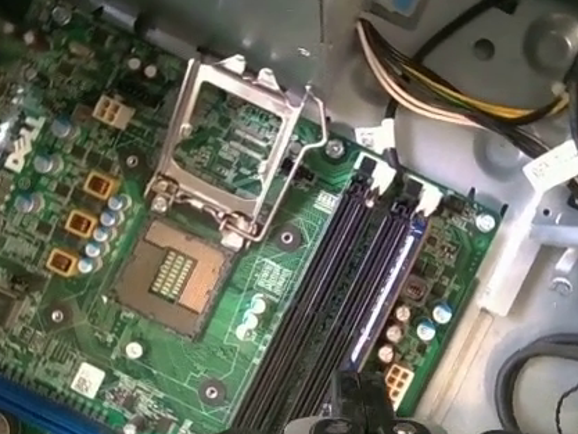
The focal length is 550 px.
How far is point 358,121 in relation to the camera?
244mm

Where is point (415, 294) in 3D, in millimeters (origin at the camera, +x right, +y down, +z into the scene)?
(53, 32, 226)

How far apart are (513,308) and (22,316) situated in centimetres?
21.9

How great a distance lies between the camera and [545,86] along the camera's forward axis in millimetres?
239

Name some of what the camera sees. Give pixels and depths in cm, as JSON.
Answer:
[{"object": "ram", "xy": [379, 280], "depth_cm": 22.7}, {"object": "green motherboard", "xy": [17, 257], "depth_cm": 24.4}]

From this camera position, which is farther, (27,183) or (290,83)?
(27,183)

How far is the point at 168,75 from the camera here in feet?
0.783

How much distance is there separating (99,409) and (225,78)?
0.152m

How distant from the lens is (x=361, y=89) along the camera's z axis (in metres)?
0.244

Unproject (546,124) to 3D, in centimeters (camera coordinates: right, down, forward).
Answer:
(11.2, -4.0, 23.1)

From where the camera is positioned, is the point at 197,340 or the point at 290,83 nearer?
the point at 290,83

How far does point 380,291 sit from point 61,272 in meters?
0.134

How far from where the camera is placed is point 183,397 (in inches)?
9.44

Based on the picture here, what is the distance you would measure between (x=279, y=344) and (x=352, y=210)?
0.065m

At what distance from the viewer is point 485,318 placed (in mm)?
246

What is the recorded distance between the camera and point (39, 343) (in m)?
0.243

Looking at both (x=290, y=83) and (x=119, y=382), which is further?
(x=119, y=382)

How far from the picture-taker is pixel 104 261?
24.1cm
